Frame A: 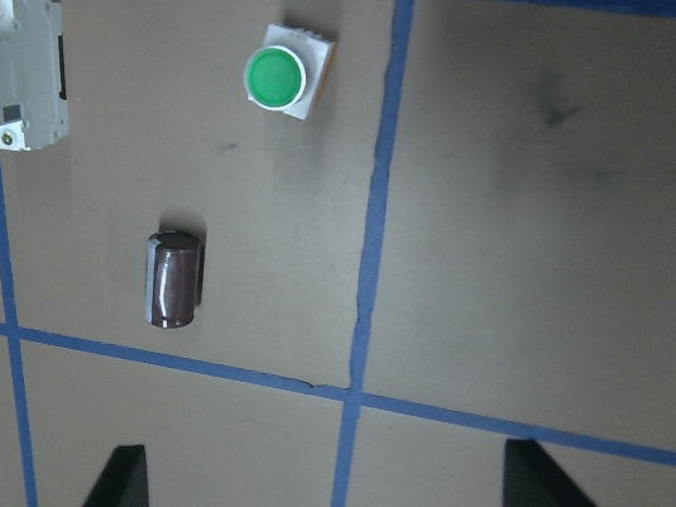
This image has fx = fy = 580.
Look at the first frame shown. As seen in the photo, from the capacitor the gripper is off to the right.
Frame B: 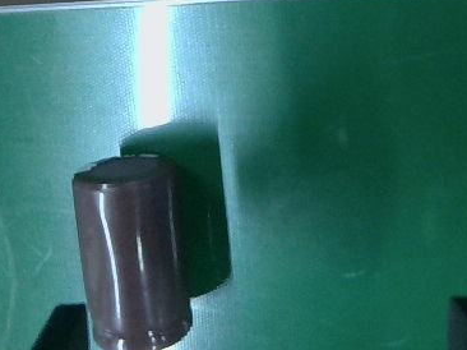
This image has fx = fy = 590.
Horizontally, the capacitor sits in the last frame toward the left.
